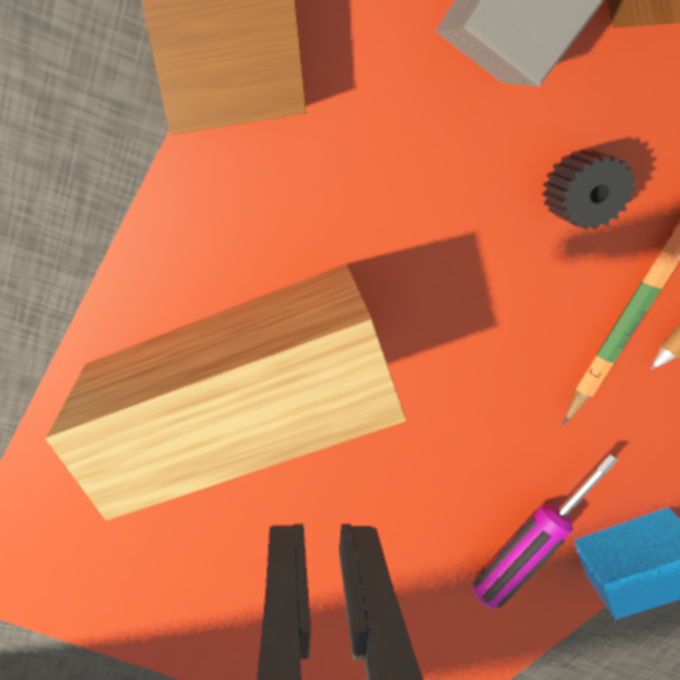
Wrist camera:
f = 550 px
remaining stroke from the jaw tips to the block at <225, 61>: 0.105 metres.
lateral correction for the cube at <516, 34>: Right.
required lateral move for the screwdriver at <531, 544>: Right.
